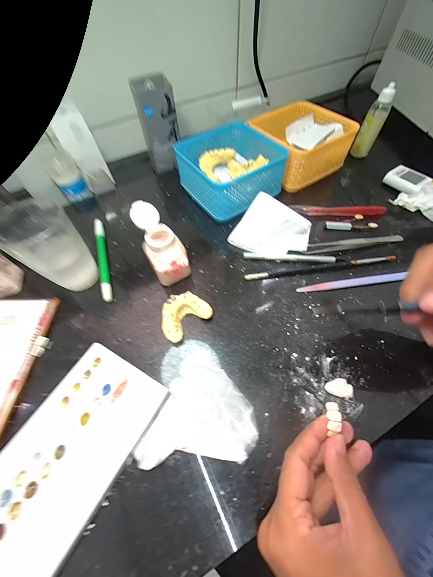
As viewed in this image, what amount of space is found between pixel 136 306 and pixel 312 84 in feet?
2.534

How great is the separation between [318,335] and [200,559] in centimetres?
20.4

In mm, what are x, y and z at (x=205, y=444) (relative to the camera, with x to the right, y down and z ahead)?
(-9, 135, 188)

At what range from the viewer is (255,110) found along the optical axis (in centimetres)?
44.0

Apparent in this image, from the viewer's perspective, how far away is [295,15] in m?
0.455

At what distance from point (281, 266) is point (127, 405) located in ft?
0.761

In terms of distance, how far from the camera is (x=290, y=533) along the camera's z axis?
0.129 metres

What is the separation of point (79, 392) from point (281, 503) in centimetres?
18.9

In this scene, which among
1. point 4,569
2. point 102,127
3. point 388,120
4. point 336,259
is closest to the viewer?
point 4,569

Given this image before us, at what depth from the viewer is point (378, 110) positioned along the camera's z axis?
386 millimetres

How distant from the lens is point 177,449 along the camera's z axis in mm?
186

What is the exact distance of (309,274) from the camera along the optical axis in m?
0.279

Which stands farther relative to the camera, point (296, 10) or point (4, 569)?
point (296, 10)

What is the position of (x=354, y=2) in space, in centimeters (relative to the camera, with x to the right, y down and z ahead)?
(25.2, -52.2, 40.3)

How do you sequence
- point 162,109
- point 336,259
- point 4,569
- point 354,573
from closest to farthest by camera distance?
point 354,573 < point 4,569 < point 336,259 < point 162,109

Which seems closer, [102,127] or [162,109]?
[162,109]

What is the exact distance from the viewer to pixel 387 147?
19.72 inches

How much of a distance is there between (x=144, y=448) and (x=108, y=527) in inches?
2.11

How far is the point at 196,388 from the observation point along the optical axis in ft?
0.701

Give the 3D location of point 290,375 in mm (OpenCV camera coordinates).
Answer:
(73, 86, 216)

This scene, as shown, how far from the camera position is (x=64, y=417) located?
0.641 ft

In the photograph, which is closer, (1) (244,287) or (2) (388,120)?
(1) (244,287)

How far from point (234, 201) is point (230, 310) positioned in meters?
0.159
